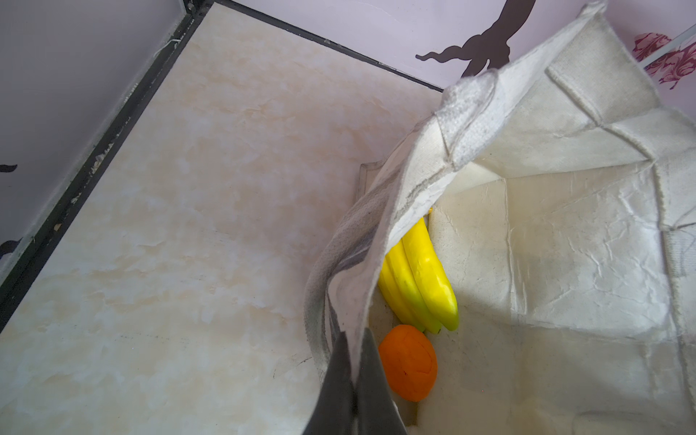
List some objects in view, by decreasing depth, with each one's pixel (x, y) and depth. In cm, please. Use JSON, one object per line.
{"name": "yellow banana bunch", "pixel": [413, 281], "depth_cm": 29.5}
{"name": "orange fruit", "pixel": [408, 359], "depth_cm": 27.1}

